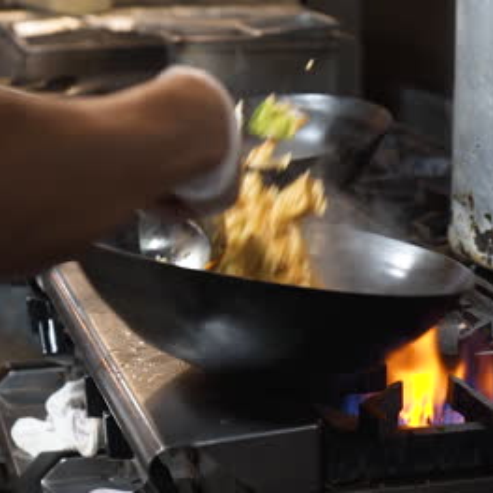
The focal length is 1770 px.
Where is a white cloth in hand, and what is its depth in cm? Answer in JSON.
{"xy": [226, 170], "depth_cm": 143.1}
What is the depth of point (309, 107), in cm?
233.4
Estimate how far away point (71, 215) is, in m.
1.307
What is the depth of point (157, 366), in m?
1.763
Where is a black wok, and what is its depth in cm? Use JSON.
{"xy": [282, 314], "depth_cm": 156.1}
